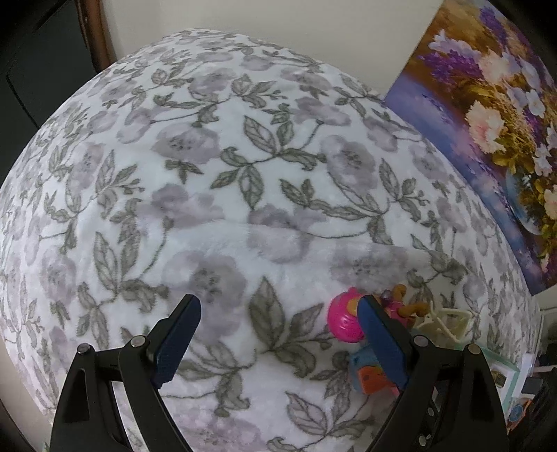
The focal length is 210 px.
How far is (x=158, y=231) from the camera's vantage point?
150mm

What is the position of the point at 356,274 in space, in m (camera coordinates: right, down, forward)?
(0.065, 0.029, 0.166)

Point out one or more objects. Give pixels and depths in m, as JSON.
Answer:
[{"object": "pink toy", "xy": [343, 320], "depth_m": 0.126}, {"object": "box", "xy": [366, 376], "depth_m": 0.123}]

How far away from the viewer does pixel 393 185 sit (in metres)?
0.201

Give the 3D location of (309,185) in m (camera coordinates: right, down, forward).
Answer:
(0.028, -0.048, 0.184)

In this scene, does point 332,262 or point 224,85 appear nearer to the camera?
point 332,262

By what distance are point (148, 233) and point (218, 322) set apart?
0.089m

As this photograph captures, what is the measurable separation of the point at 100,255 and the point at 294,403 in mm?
201

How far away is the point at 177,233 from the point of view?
151 mm

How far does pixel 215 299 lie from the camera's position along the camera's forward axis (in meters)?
0.145

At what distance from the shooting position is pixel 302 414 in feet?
0.416

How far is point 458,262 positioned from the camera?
175 millimetres

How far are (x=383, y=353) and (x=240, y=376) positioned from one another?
105 mm

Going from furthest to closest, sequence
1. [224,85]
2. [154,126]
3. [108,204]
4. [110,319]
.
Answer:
1. [224,85]
2. [154,126]
3. [108,204]
4. [110,319]

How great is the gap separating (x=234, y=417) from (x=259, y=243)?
0.457ft

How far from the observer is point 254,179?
178 millimetres

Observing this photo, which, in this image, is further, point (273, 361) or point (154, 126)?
point (154, 126)

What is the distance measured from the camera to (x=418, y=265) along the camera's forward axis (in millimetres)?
170
